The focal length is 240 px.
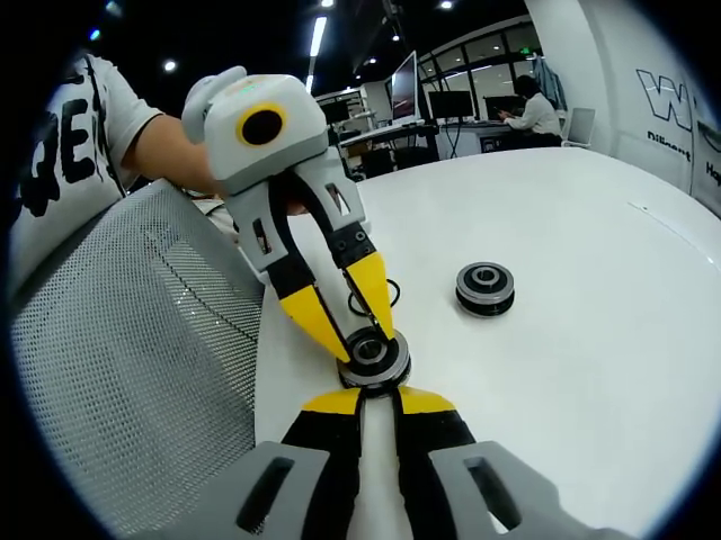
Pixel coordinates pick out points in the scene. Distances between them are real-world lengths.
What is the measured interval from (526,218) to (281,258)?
10.70 inches

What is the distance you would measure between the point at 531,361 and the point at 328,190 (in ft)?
0.534

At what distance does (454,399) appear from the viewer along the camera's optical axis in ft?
0.359

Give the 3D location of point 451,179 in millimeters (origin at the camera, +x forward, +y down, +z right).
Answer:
(418, -188, 156)

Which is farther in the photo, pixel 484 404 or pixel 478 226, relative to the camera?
pixel 478 226

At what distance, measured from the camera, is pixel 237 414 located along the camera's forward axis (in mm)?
137

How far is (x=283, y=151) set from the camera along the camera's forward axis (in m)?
0.122

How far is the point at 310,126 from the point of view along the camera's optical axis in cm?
11.8

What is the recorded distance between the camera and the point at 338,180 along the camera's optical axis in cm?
14.2

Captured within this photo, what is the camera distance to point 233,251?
26.0 cm

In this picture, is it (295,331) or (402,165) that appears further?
(402,165)

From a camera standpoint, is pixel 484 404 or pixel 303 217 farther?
pixel 303 217

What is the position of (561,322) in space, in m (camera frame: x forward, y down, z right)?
(0.122, 0.031, 0.130)

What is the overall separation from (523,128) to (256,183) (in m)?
2.170

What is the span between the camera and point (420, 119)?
0.591 m

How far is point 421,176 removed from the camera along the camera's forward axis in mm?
479

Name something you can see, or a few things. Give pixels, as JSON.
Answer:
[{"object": "thin loose black ring", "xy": [397, 289]}]

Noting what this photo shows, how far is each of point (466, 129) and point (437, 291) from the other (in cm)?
211.9
